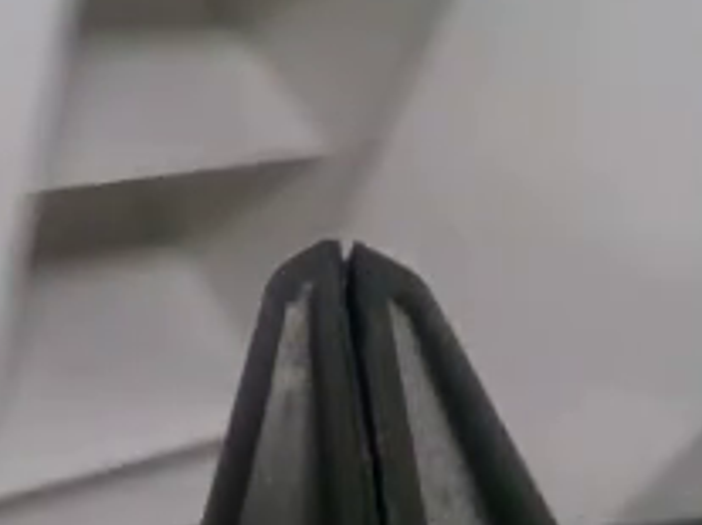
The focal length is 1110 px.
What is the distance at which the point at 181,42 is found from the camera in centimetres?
51.6

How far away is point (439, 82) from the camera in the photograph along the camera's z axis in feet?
1.560

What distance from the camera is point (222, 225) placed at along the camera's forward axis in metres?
0.591

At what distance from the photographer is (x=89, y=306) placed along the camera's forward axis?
583 mm

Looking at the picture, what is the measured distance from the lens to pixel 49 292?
0.585 meters
